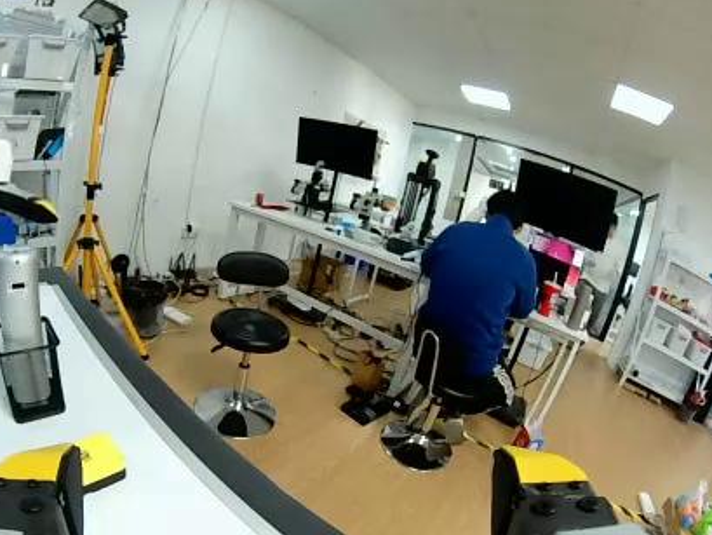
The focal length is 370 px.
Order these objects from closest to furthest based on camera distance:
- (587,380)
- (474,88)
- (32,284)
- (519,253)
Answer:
(32,284) → (519,253) → (587,380) → (474,88)

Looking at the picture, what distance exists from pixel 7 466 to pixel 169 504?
0.940ft

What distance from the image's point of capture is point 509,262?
4.364 ft

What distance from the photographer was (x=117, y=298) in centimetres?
152.4

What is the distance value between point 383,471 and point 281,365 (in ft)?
3.00

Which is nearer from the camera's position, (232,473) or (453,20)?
(232,473)

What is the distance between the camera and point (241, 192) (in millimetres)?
3251

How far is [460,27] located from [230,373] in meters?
3.21

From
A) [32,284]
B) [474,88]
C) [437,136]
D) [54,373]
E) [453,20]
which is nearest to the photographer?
[32,284]

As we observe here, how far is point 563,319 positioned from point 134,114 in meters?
2.96

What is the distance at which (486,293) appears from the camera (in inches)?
52.45

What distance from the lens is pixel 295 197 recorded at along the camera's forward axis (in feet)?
10.30

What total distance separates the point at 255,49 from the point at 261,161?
110.4 cm

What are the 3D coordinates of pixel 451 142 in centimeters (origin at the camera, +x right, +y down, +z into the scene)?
(163.9, -206.2, 571.7)

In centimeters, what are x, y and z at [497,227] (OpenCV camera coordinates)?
(57.9, -16.7, 141.8)

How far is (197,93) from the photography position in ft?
8.25

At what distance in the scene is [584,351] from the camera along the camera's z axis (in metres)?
3.96

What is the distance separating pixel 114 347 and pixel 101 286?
1.85m

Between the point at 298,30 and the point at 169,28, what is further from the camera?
the point at 298,30

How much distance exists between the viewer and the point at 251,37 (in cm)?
275.8

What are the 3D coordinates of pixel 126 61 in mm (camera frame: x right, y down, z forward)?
(-1517, -1508, 1914)

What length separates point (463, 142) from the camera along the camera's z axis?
562.2cm

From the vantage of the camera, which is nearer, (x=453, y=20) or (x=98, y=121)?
(x=98, y=121)
